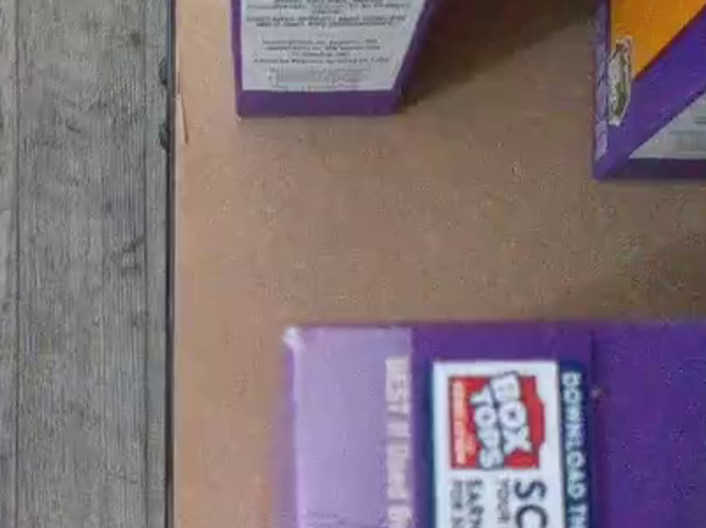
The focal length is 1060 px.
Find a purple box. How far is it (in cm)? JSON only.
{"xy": [324, 39], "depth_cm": 26.0}
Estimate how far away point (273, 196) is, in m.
0.315
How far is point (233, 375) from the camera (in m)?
0.313
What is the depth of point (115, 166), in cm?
38.8
